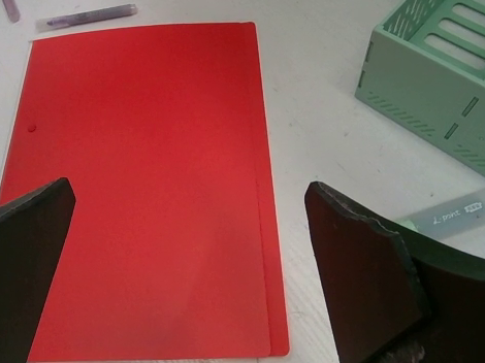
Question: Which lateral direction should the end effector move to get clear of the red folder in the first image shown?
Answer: Right

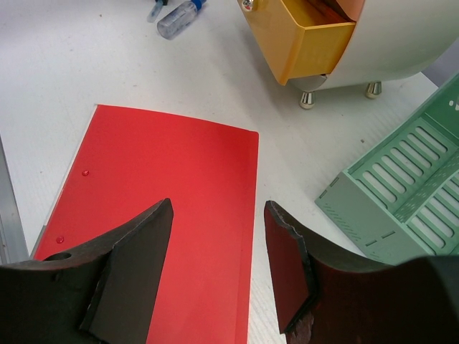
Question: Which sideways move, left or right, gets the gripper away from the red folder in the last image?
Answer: Right

